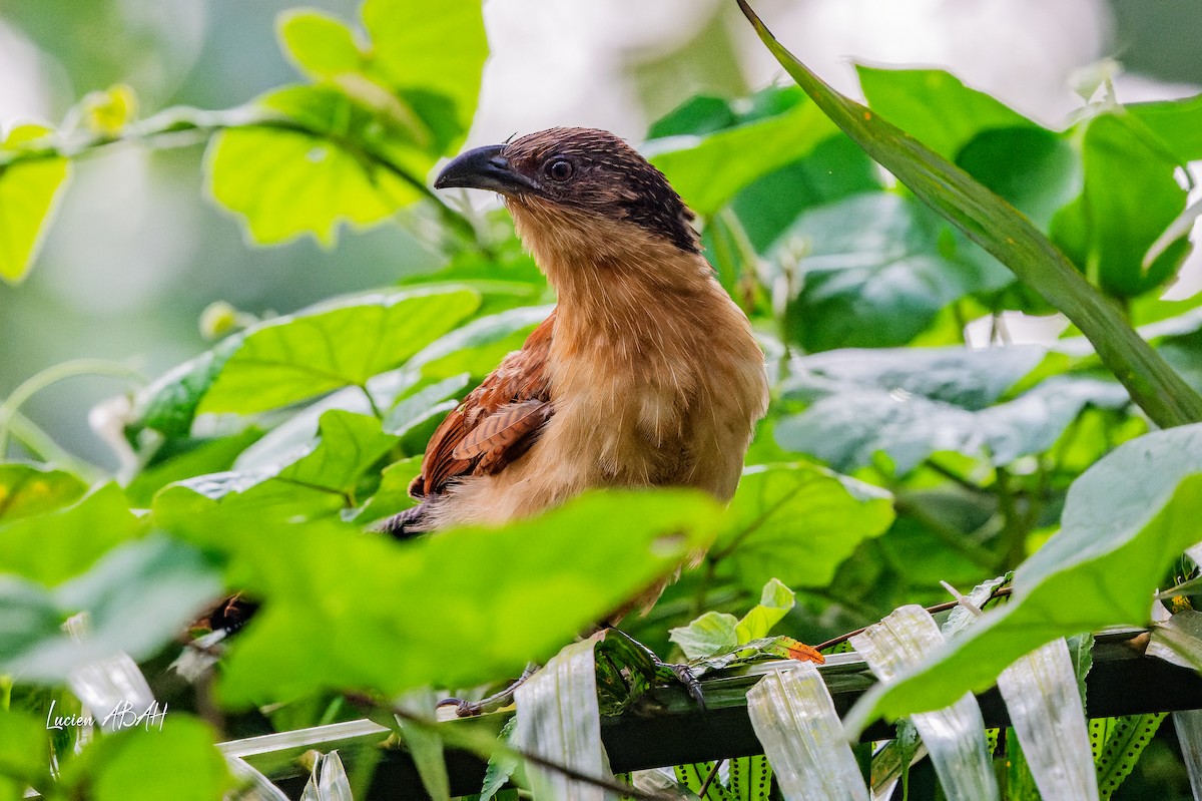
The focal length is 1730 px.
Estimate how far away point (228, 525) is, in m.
0.23
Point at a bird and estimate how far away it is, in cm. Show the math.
Pixel: (597, 348)
Edge pixels: (615, 615), (630, 145)
Size in pixels = √((630 − 615)² + (615 − 145)²) = 470 px
True size ≈ 13.0 cm
Depth = focal length × true size ÷ size in pixels = 1730 × 13.0 ÷ 470 = 47.9 cm
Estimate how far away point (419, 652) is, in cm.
23.3
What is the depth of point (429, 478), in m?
0.48
